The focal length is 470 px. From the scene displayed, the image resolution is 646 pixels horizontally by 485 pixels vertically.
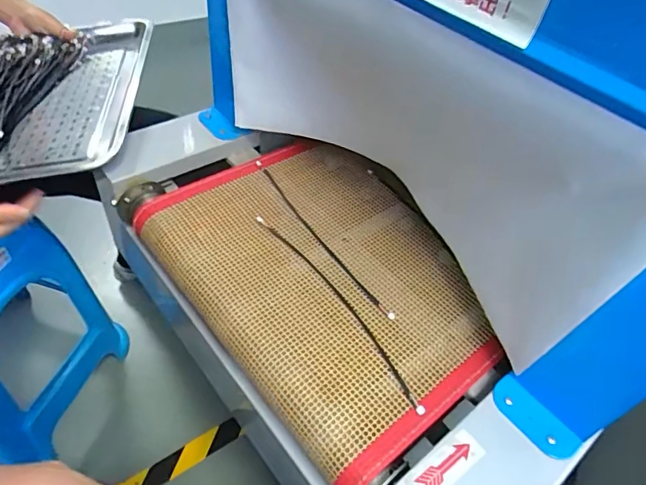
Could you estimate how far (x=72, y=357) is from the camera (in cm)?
90.9

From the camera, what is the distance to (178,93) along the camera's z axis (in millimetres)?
1697

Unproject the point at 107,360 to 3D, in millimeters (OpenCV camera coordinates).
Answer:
(-454, 249, 992)

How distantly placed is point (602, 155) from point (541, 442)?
24.8cm

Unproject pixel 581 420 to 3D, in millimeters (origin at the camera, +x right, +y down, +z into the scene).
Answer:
(212, 146, 386)

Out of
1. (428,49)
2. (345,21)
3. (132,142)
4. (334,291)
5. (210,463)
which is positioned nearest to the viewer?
(428,49)

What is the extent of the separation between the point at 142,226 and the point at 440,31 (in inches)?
15.21

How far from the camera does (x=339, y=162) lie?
0.628 metres

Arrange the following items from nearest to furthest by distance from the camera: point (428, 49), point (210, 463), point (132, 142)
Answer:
point (428, 49) < point (132, 142) < point (210, 463)

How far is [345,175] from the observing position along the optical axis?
0.625m

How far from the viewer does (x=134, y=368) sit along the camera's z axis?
3.741ft

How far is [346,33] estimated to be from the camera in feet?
1.489

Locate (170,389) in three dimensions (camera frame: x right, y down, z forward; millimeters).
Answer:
(-368, 355, 1137)

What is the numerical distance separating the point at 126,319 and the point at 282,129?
76.7 centimetres

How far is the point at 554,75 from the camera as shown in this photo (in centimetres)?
29.1

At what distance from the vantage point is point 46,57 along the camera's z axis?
0.744m

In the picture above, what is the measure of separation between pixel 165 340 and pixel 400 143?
860 millimetres

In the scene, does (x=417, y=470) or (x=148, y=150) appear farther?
(x=148, y=150)

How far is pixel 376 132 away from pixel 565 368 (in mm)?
303

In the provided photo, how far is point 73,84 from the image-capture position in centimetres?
71.8

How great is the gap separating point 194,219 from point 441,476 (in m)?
0.374

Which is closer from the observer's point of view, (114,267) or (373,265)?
(373,265)
